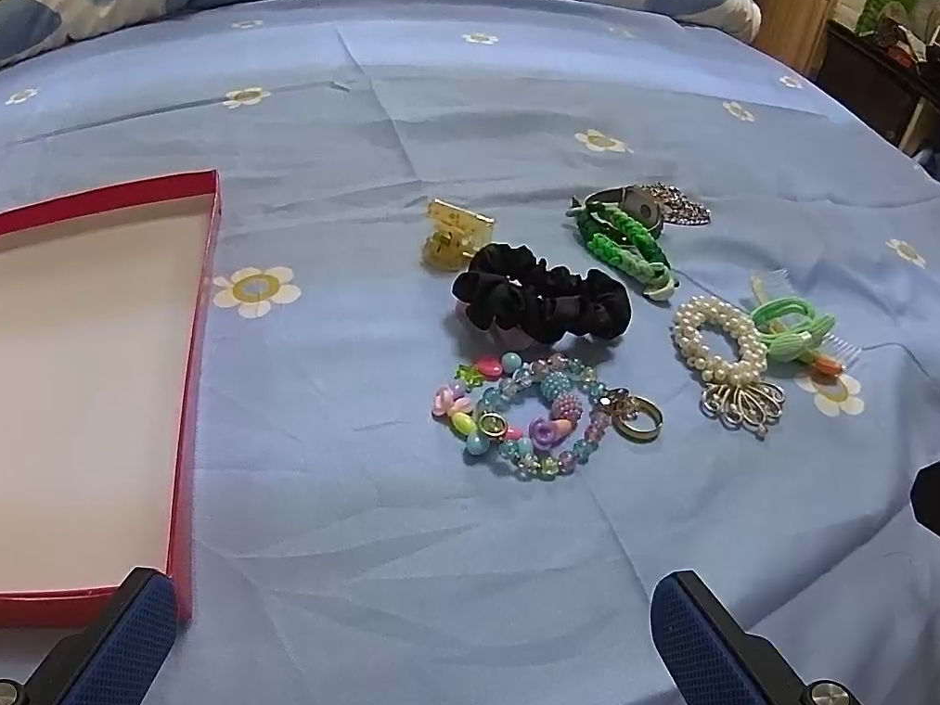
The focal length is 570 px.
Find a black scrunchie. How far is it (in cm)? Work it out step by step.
Position in the image: (510, 288)
Edge pixels: (457, 277), (629, 318)
Span in the image = √((629 − 457)² + (318 − 277)²) = 177 px
Physical span ≈ 8.5 cm
Depth = focal length × physical span ÷ span in the image = 570 × 8.5 ÷ 177 = 27.4 cm
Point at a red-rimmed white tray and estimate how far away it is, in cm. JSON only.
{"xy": [5, 460], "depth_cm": 21.0}
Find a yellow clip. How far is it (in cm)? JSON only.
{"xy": [458, 235], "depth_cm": 30.3}
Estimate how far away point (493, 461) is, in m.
0.226
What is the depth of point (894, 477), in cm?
21.8
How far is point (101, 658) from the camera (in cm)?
7.7
